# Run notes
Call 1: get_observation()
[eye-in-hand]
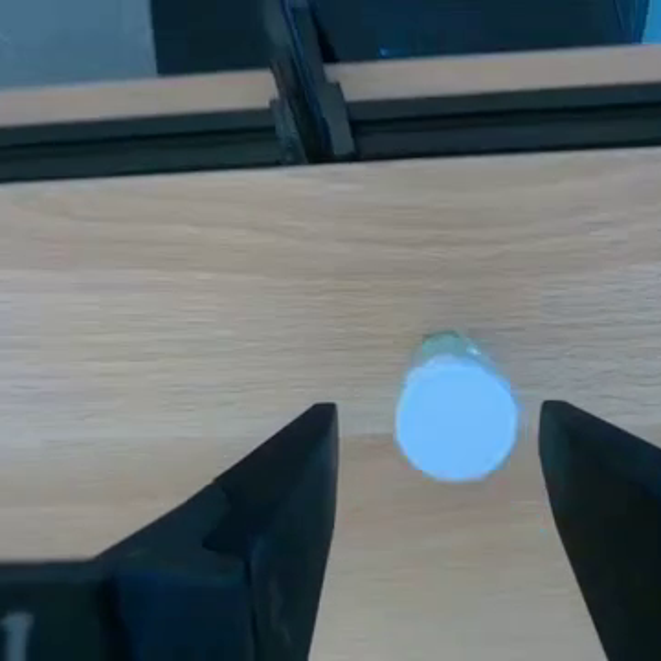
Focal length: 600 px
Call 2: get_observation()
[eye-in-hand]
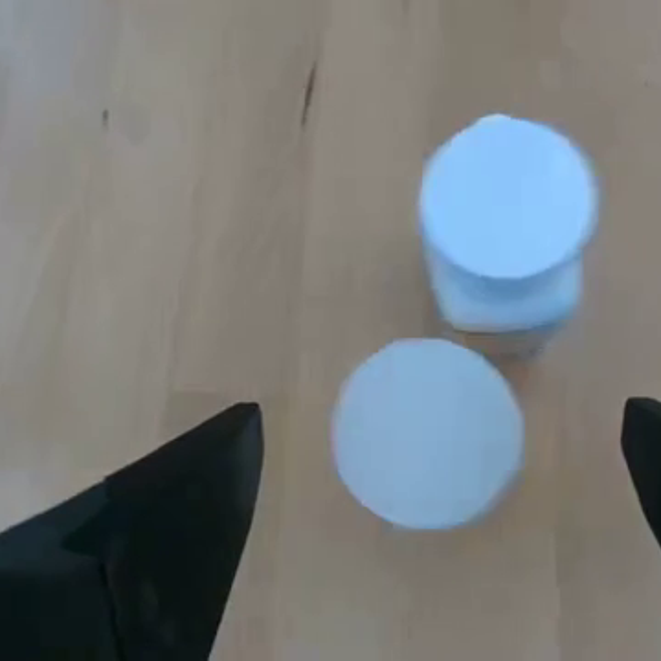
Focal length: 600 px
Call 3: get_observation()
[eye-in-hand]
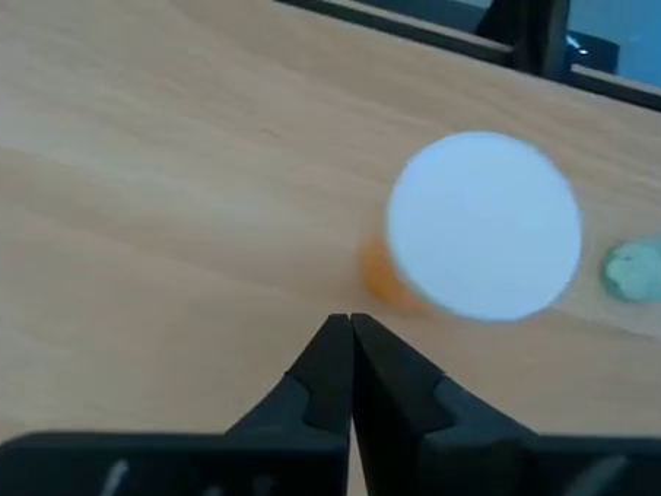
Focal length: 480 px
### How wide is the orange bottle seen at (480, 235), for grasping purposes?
4.3 centimeters

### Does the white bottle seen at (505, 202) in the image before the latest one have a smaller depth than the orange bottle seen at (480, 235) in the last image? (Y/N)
N

